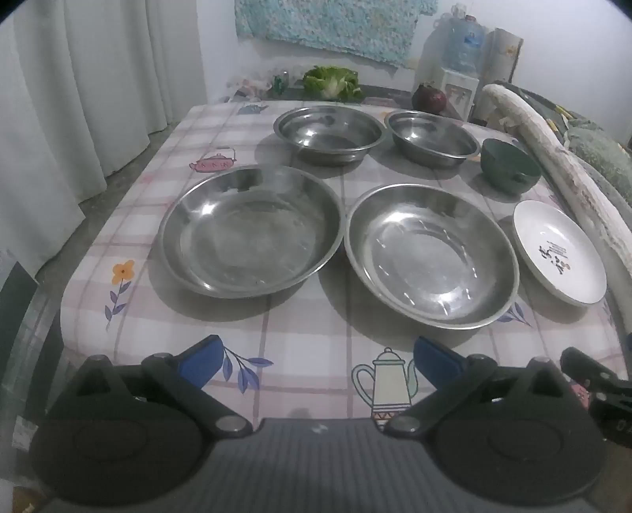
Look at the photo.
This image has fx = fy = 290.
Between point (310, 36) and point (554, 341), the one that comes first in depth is point (554, 341).
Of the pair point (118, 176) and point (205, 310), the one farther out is point (118, 176).
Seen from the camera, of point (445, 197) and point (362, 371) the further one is point (445, 197).
